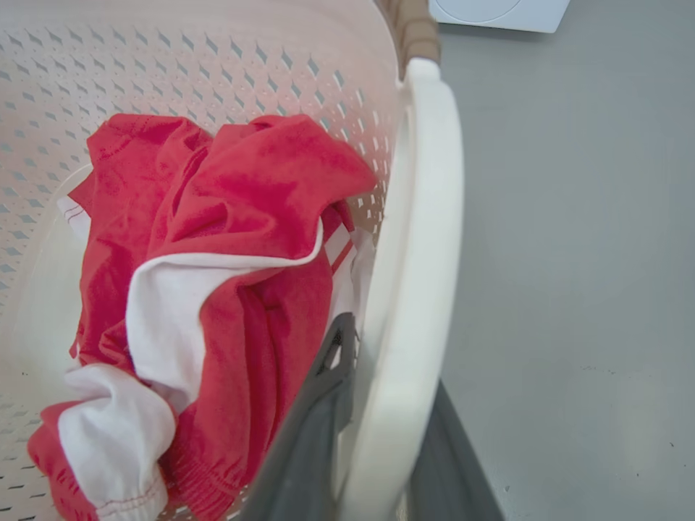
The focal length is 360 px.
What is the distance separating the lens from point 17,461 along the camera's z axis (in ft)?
0.500

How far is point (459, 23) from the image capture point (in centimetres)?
24.5

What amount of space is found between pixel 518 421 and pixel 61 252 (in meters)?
0.284

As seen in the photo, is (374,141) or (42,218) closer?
(374,141)

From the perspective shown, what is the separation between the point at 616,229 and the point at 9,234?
35.4 cm

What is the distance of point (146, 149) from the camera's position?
191mm

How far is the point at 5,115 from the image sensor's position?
189 millimetres

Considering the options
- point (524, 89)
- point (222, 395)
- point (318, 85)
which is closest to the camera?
point (222, 395)

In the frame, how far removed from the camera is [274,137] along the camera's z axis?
0.468 ft

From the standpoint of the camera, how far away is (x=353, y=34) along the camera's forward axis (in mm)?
139

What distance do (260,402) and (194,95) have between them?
158 mm

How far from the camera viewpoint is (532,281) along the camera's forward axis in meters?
0.216

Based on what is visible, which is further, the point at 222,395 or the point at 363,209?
the point at 363,209

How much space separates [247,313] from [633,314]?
0.704 ft

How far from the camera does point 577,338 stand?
0.200 meters

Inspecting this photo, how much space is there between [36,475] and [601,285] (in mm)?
305

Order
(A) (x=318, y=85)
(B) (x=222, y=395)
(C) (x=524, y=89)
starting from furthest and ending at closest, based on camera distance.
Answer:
(C) (x=524, y=89), (A) (x=318, y=85), (B) (x=222, y=395)

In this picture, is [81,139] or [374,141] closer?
[374,141]

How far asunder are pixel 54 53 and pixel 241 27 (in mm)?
98

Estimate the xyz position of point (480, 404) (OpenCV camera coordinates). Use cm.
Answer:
(8.1, 8.8, 20.9)

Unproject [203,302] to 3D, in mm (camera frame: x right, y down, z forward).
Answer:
(-51, 15, 129)

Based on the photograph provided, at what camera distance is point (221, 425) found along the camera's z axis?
12.6 centimetres

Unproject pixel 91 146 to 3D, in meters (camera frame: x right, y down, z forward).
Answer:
(-0.131, -0.058, 0.190)
